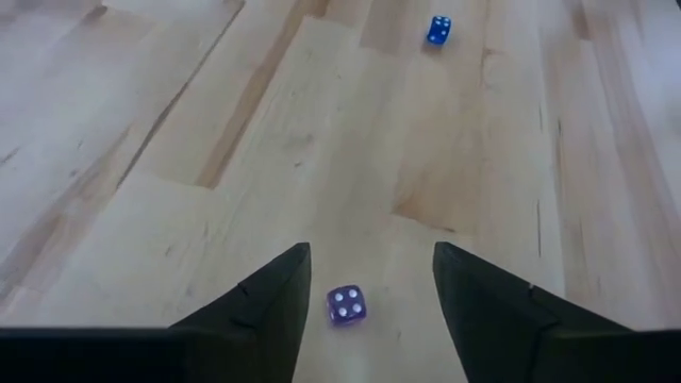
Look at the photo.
The distance from the camera to point [376, 16] is 26 cm.
The camera sees point [398, 270] at a depth of 16 cm.
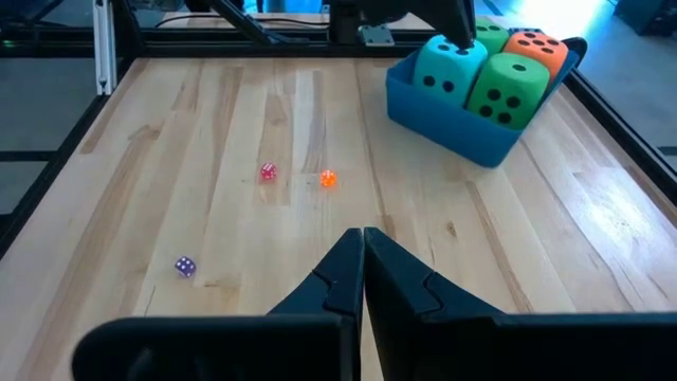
The distance from the camera to point [530, 250] is 35 cm.
The camera sees point [540, 303] at a depth of 31 cm.
